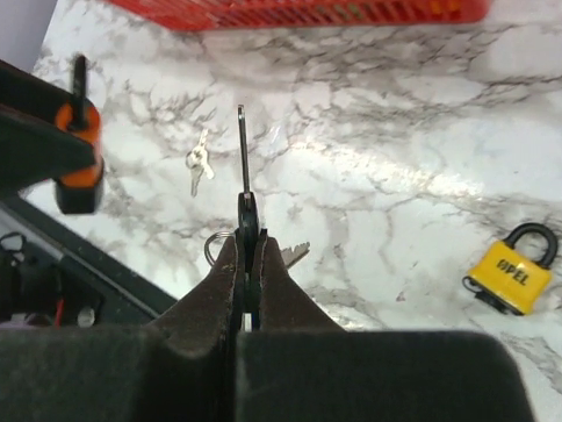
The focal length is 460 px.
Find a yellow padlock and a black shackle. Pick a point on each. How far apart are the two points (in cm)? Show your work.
Yellow padlock: at (506, 280), depth ≈ 32.2 cm
Black shackle: at (532, 227), depth ≈ 33.3 cm
Difference across the image ≈ 4.4 cm
Depth difference = 33.3 − 32.2 = 1.1 cm
Straight-line distance = √(difference across the image² + depth difference²) = √(4.4² + 1.1²) = 4.5 cm
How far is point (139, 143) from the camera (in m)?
0.589
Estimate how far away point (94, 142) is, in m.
0.216
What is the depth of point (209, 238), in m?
0.503
